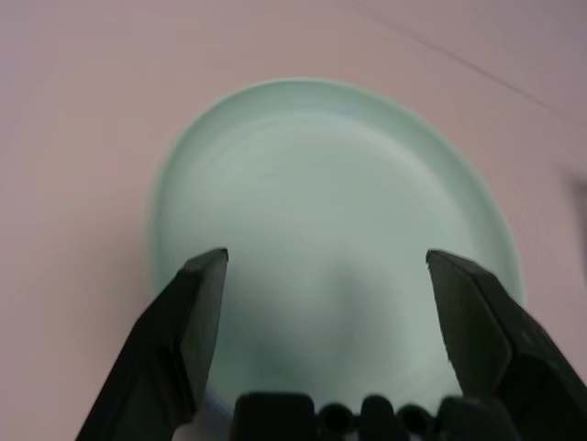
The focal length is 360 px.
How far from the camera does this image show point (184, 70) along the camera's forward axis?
234 mm

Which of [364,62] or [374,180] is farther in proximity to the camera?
[364,62]

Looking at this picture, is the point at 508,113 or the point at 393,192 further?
the point at 508,113

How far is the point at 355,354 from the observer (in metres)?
0.169

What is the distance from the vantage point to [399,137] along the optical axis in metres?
0.229

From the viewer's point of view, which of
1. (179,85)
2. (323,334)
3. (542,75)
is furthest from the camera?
(542,75)

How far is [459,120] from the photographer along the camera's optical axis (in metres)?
0.296

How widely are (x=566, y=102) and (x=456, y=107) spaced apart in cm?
15.2

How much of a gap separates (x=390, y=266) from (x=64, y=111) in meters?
0.198

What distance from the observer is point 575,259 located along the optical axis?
0.850 feet

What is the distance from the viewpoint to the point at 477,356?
0.086 meters

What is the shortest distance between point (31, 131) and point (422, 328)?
22.5cm

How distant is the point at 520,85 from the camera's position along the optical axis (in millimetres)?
351

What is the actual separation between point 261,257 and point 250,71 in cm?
14.4

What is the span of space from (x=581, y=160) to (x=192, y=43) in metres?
0.343

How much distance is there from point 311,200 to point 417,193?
0.224 ft

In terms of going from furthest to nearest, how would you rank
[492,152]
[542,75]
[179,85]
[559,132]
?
[542,75] > [559,132] > [492,152] > [179,85]

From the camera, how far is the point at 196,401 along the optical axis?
3.39 inches

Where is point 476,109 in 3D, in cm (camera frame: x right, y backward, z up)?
(15.8, -31.0, 9.6)

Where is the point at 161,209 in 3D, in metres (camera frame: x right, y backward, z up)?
(-0.055, -0.152, 0.005)

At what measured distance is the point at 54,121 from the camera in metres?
0.190

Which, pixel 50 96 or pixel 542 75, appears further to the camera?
pixel 542 75

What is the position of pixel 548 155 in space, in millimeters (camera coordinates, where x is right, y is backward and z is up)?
(220, -309, 57)
